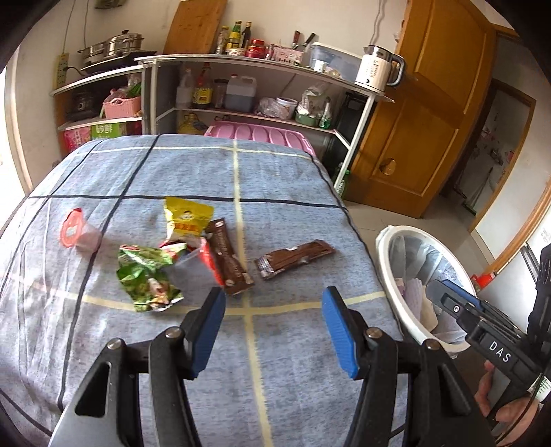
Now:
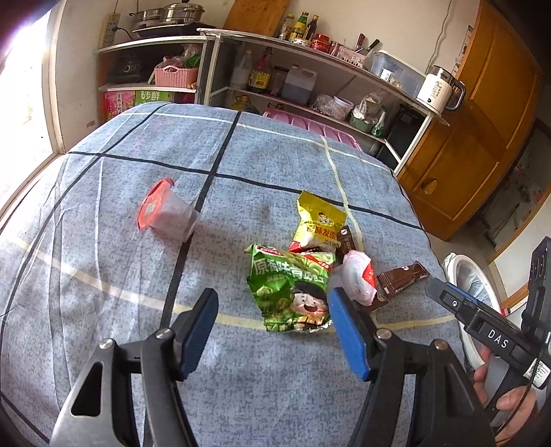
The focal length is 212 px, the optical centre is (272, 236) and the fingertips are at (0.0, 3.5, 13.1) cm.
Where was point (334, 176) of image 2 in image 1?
[233, 175]
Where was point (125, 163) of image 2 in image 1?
[64, 200]
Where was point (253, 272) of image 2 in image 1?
[121, 265]
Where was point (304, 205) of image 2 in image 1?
[171, 207]
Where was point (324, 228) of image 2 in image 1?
[183, 223]
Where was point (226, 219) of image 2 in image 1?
[122, 231]
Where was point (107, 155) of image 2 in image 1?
[53, 196]
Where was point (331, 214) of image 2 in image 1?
[196, 210]
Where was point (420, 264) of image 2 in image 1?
[323, 242]
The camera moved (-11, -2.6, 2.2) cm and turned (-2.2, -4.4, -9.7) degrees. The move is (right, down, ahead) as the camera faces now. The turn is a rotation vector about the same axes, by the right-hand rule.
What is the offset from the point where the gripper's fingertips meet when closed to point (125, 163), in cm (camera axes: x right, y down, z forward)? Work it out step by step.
Match in image 1: (64, 200)
Lens distortion: too large to triangulate
Depth ≈ 20.0 cm
Right of the camera ≈ -17.8 cm
Down from the camera ≈ -8.9 cm
Offset = (right, down, depth) − fingertips = (-17.8, -8.9, 20.0) − (0.0, 3.5, 13.1) = (-17.8, -12.4, 6.9) cm
If I closed now, would that point be between the fingertips? no
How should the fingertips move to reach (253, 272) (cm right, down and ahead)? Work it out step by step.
Match in image 1: (121, 265)
Lens distortion: too large to triangulate
Depth ≈ 13.8 cm
Right of the camera = (x − centre x) × depth / focal length = (253 − 272) × 13.8 / 212 = -1.2 cm
Down from the camera = (y − centre y) × depth / focal length = (272 − 236) × 13.8 / 212 = 2.3 cm
Offset = (right, down, depth) − fingertips = (-1.2, 2.3, 13.8) − (0.0, 3.5, 13.1) = (-1.2, -1.2, 0.7) cm
If I closed now, would that point be between the fingertips? maybe
